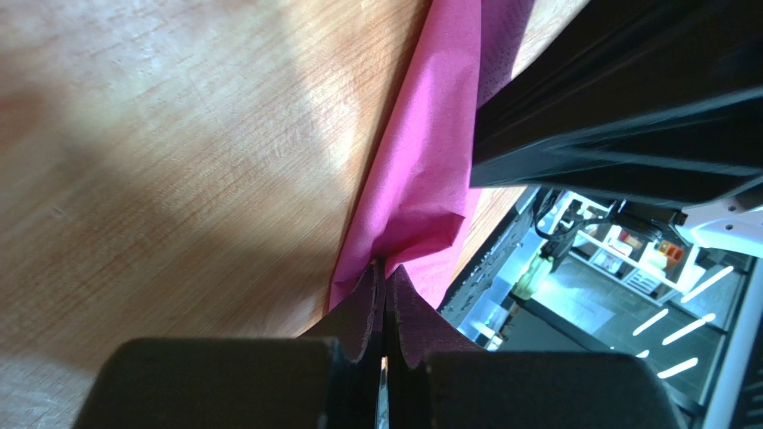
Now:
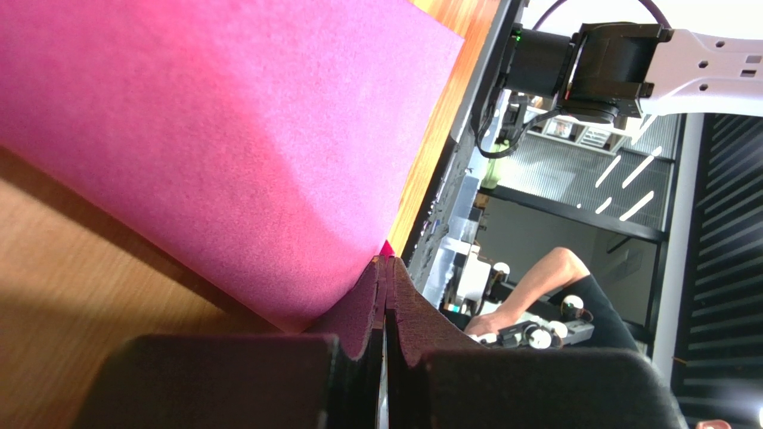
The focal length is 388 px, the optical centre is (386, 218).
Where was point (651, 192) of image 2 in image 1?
[694, 358]
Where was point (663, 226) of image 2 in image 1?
[701, 399]
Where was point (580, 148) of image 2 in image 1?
[625, 287]
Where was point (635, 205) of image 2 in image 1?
[674, 366]
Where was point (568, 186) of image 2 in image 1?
[605, 324]
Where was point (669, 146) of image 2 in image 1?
[723, 316]
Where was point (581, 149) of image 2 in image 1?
[626, 289]
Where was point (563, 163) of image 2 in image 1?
[604, 298]
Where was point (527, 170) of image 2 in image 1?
[564, 293]
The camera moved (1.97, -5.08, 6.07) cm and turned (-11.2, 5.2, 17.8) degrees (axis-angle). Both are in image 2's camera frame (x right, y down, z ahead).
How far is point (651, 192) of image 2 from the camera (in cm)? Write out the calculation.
Match in image 1: (694, 358)
Lens distortion: small
Without the rotation = (694, 358) rotated by (11.2, -5.2, -17.8) degrees = (648, 187)
Shift in y = 187 - 192 = -5 px, too small to triangulate
Depth ≈ 407.1 cm
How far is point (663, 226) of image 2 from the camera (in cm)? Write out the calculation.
Match in image 1: (701, 399)
Lens distortion: small
Without the rotation = (701, 399) rotated by (11.2, -5.2, -17.8) degrees = (659, 220)
Shift in y = 220 - 226 = -6 px, too small to triangulate
Depth ≈ 391.6 cm
